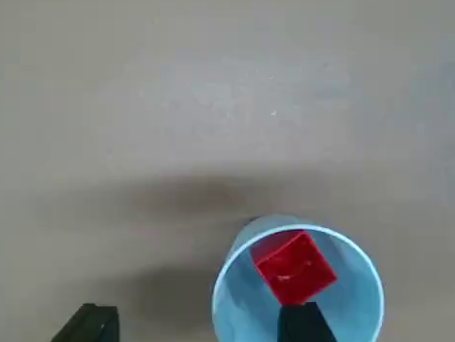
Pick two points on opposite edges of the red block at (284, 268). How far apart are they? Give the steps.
Real size ≈ 3.0 cm
Edges: (267, 281), (316, 247)
Size in pixels = √((316 − 267)² + (281 − 247)²) = 60 px
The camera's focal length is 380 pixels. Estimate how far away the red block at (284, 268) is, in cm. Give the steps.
Distance = focal length × real size ÷ size in pixels = 380 × 3.0 ÷ 60 = 19.0 cm
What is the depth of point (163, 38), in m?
0.23
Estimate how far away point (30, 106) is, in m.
0.23
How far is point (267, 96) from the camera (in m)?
0.23
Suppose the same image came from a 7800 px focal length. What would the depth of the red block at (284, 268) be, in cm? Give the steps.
Distance = focal length × real size ÷ size in pixels = 7800 × 3.0 ÷ 60 = 390.0 cm
